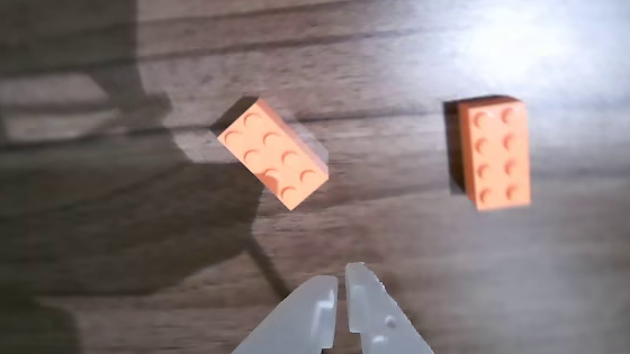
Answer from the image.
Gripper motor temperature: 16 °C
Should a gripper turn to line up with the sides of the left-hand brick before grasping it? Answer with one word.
Yes
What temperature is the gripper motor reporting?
The gripper motor is reporting 16 °C.
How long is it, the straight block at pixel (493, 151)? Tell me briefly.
Looks like 3.3 cm.
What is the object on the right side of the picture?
It is an orange toy building brick with round studs on top.
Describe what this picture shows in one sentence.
Two orange studded toy bricks lie on a dark wood-grain surface, with pale gripper fingertips at the bottom edge and shadows on the left.
